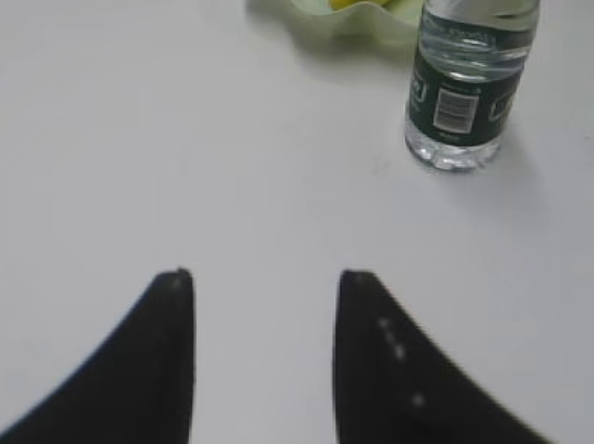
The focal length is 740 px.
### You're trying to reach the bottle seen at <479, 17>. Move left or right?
right

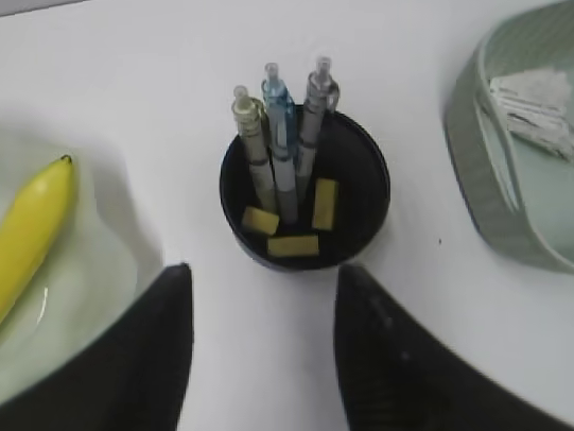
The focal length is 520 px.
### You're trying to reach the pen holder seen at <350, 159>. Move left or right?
right

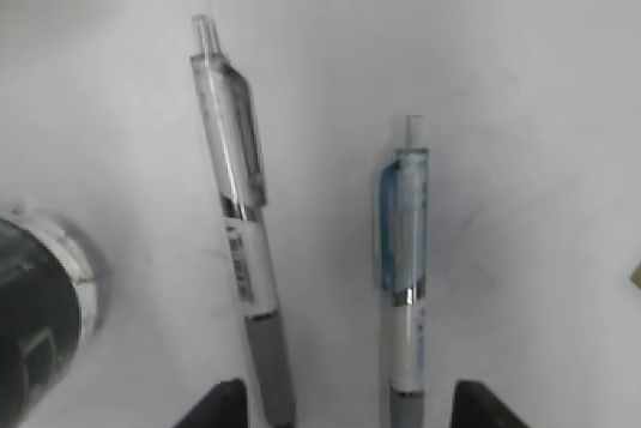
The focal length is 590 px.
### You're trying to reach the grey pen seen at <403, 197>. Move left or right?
right

